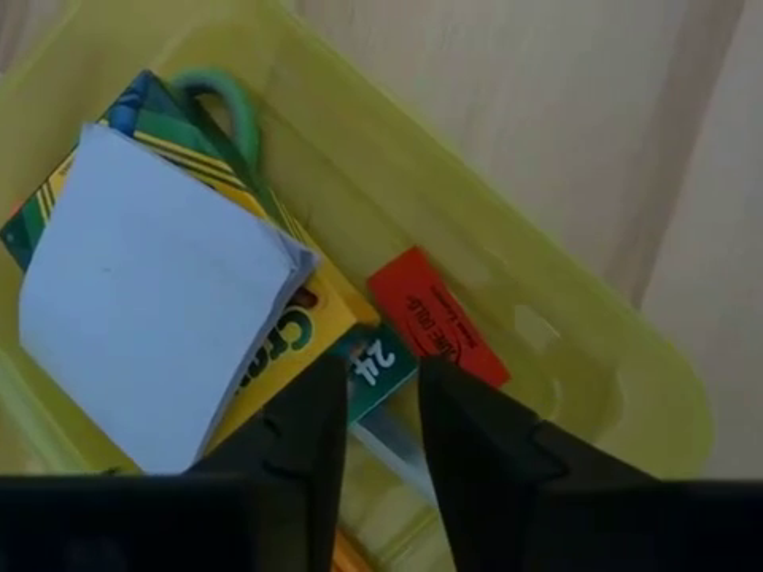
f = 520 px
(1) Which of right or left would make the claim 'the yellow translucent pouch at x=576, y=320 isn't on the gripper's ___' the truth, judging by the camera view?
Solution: left
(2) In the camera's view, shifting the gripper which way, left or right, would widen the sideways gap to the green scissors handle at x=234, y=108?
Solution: right
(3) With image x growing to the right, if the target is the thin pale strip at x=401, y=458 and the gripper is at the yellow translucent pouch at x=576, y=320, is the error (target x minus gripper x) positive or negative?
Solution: negative
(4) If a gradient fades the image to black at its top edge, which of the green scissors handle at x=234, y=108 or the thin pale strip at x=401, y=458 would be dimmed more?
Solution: the green scissors handle
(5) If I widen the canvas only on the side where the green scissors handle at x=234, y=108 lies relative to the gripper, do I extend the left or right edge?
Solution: left
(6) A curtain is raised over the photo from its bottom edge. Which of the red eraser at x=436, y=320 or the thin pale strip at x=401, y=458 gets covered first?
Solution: the thin pale strip
